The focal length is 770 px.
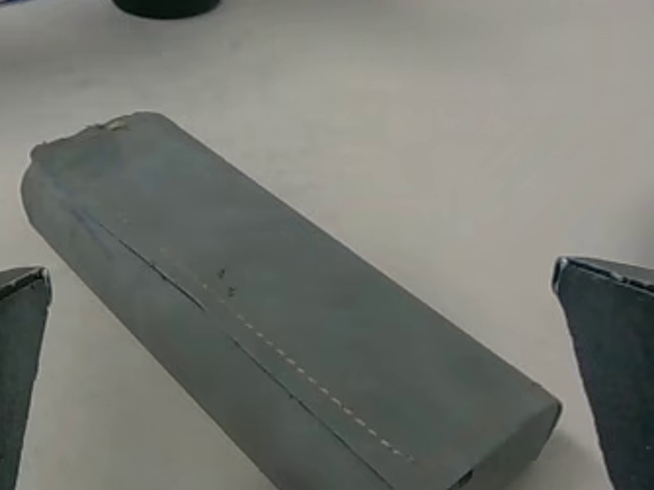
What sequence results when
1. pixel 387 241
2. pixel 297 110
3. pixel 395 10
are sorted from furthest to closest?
pixel 395 10 > pixel 297 110 > pixel 387 241

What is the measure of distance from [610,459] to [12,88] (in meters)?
0.27

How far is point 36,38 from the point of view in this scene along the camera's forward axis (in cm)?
32.6

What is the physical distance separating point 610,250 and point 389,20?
0.17 m

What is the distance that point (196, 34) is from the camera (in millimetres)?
346

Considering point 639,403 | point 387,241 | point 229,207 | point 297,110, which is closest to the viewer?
point 639,403

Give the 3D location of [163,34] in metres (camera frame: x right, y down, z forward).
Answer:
(-0.075, -0.097, 0.342)

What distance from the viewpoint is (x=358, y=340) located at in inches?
7.06

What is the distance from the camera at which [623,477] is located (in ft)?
0.30

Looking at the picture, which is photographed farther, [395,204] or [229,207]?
[395,204]

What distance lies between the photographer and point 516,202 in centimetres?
27.0

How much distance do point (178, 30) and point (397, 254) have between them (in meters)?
0.17

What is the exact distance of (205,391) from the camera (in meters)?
0.18

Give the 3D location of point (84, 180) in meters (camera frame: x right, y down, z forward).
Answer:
(-0.068, -0.018, 0.210)

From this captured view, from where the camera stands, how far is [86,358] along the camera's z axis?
0.20 meters

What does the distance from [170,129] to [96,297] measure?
0.06 meters

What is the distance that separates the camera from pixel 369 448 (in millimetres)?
156

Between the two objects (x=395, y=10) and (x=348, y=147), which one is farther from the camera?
(x=395, y=10)

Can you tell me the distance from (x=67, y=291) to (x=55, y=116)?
9.6cm

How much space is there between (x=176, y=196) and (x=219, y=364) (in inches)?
2.18

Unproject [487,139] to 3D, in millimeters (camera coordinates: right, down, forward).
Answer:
(60, -40, 302)

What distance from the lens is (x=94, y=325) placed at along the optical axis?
20.8cm

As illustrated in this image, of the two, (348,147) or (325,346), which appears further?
(348,147)
